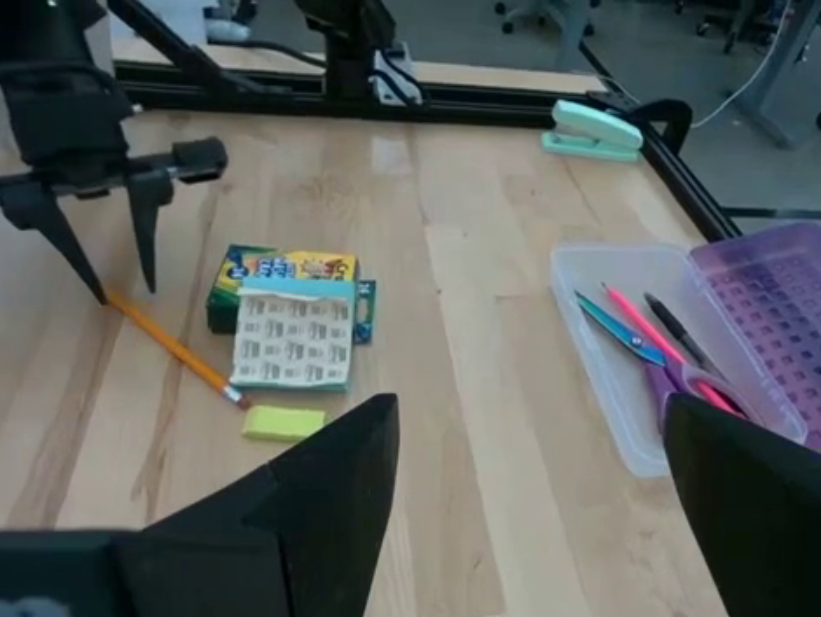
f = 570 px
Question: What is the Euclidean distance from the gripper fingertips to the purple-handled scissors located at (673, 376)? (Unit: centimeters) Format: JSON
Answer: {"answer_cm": 35.1}

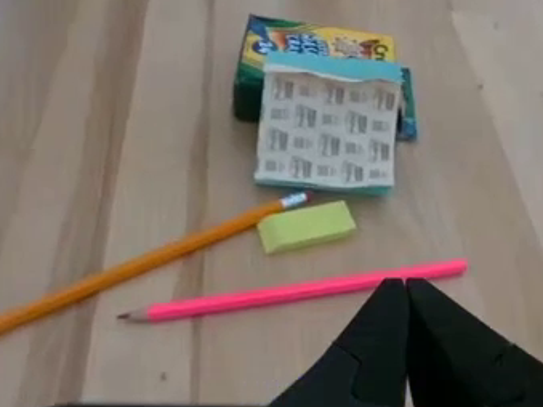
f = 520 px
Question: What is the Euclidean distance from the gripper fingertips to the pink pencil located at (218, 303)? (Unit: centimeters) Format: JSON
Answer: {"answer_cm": 15.2}

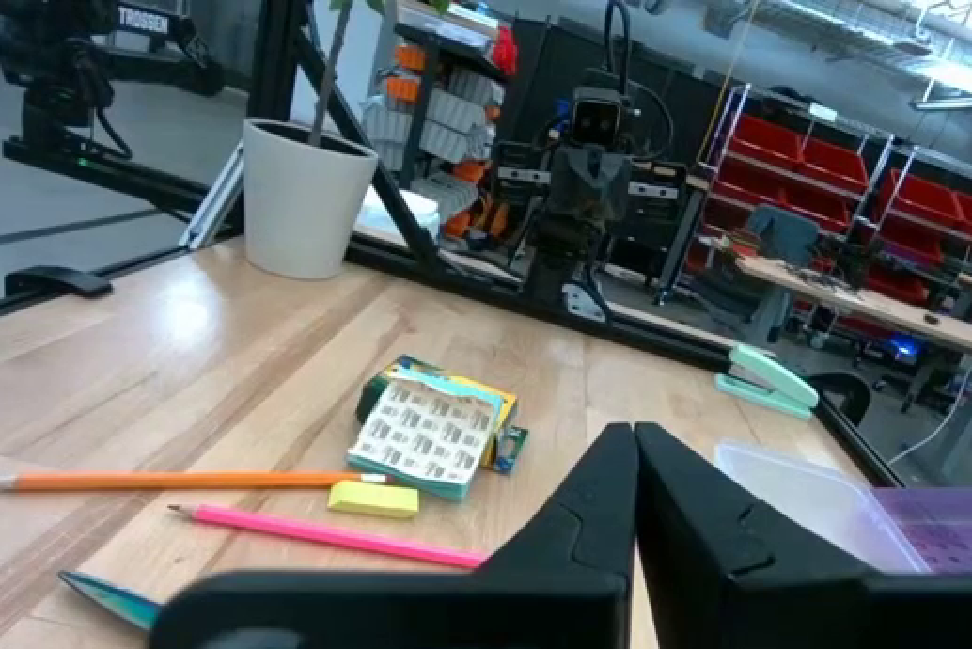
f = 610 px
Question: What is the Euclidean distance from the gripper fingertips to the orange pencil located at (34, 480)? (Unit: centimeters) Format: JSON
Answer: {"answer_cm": 32.1}

